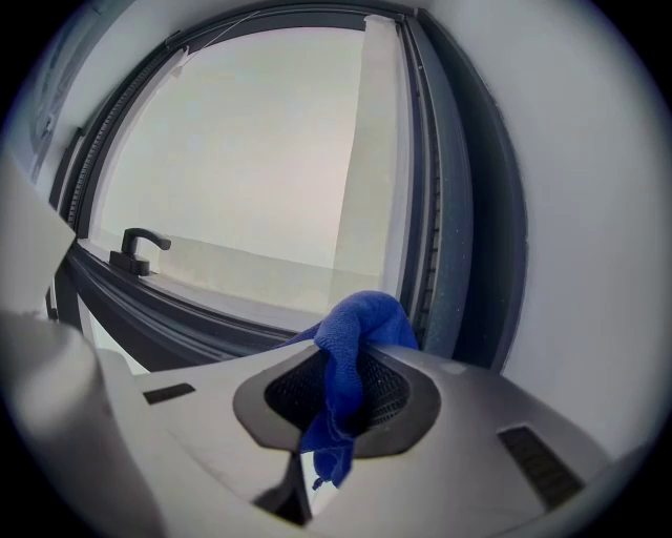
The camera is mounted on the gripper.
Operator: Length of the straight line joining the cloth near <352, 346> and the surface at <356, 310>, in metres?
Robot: 0.022 m.
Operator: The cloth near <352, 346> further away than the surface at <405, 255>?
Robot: Nope.
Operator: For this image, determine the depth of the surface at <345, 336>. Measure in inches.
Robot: 3.4 in.
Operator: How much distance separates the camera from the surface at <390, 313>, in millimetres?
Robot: 103 mm.
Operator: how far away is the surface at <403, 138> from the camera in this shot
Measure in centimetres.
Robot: 15.1 cm.
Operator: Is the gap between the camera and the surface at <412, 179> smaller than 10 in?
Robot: Yep.
